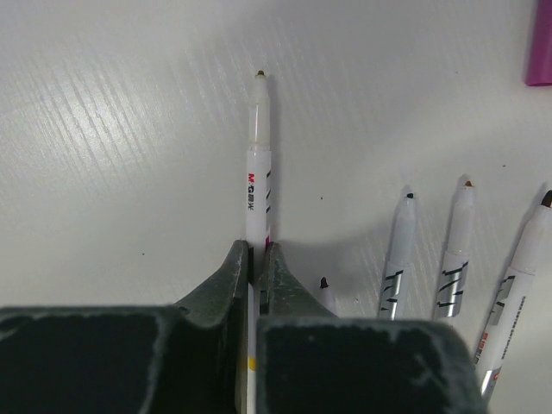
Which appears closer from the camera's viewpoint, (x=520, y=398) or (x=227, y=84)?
(x=227, y=84)

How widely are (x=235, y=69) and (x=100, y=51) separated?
0.185ft

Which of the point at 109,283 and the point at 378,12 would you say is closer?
the point at 378,12

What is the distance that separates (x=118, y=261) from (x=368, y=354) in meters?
0.146

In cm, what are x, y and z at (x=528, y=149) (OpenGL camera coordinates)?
(10.6, 2.5, -13.9)

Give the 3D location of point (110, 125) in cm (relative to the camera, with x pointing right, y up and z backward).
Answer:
(-7.0, 3.6, -14.3)

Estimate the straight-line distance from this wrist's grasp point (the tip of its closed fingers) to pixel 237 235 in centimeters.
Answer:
1.9

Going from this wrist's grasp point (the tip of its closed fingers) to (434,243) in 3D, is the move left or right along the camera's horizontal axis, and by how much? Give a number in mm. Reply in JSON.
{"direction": "right", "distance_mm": 69}

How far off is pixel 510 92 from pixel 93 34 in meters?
0.172

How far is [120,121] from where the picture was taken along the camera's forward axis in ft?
0.468

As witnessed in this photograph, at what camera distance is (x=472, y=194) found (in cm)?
14.0

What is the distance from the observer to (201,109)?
0.461 ft

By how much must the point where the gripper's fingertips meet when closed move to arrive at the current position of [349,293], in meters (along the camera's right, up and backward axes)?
(0.033, -0.019, -0.003)

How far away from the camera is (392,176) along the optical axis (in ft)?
0.469

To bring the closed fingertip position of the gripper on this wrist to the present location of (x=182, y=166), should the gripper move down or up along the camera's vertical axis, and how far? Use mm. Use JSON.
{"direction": "up", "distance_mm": 37}

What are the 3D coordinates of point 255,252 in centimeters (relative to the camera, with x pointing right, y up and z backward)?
(-0.7, -1.6, -12.7)

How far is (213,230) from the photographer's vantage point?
0.490ft

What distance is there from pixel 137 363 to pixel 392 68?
14.0 centimetres

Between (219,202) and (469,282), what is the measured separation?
11.7cm

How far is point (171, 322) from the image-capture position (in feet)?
0.123

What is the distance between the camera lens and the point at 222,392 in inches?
2.52

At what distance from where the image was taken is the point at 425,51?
0.134 m

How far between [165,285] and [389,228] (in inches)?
4.10

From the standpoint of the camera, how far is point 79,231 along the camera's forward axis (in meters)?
0.152
